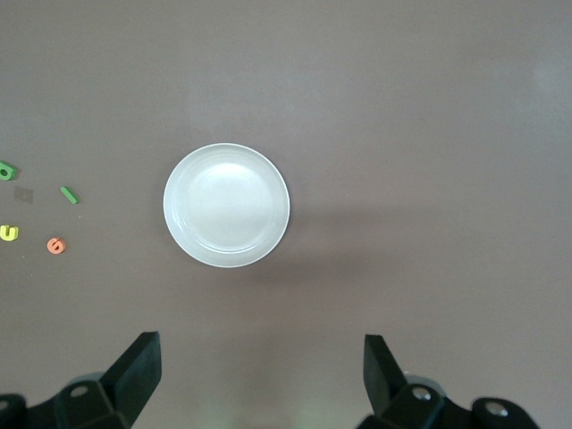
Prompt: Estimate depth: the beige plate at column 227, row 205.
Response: Approximately 56.5 cm.

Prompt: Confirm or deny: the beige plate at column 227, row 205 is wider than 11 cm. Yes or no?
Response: Yes

